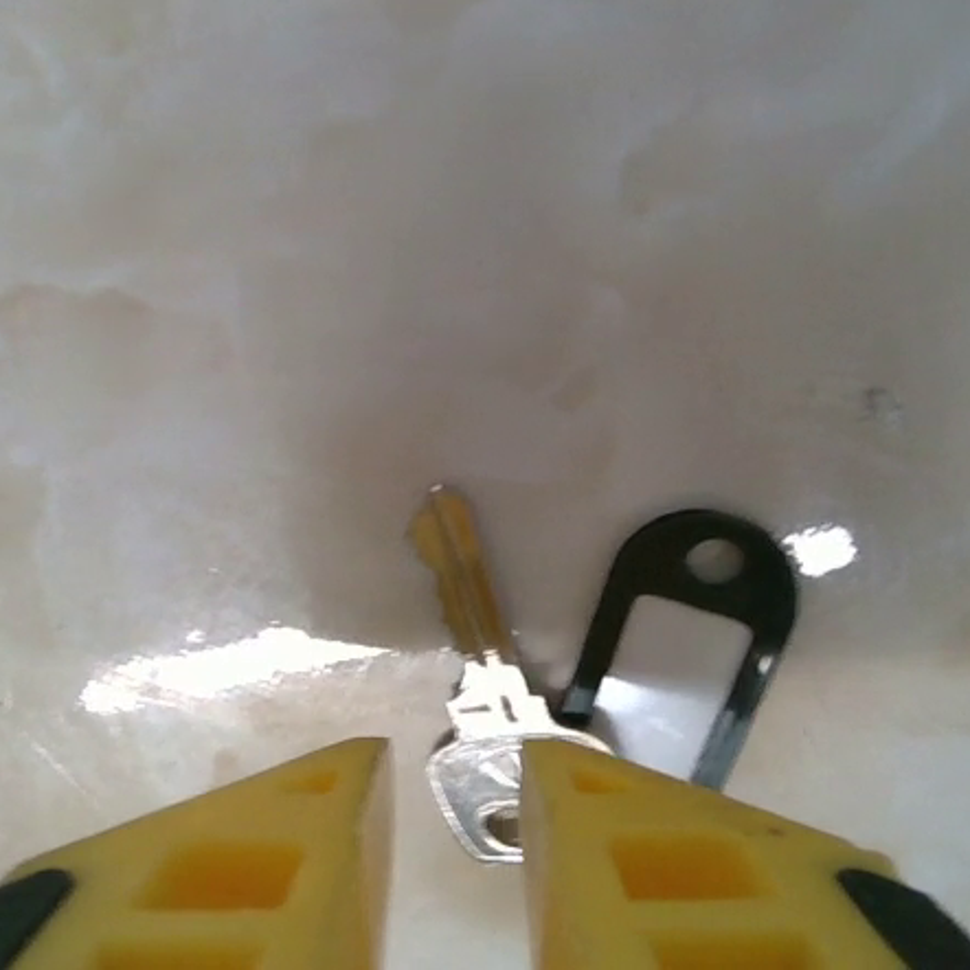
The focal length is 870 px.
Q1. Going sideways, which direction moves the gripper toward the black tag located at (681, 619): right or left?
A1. Right

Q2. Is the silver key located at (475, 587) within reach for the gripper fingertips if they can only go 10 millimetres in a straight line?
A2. Nope

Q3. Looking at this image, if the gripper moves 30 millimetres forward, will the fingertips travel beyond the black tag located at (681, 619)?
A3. Yep

